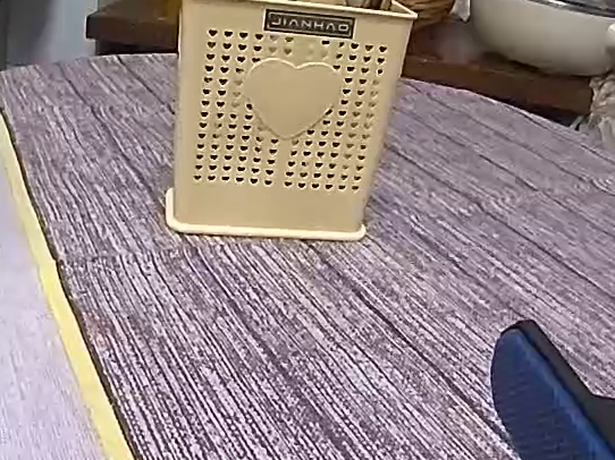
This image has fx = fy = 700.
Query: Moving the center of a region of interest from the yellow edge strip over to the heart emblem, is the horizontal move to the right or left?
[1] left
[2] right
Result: [2] right
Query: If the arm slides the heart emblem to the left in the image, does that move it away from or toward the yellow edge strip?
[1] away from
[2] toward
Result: [2] toward
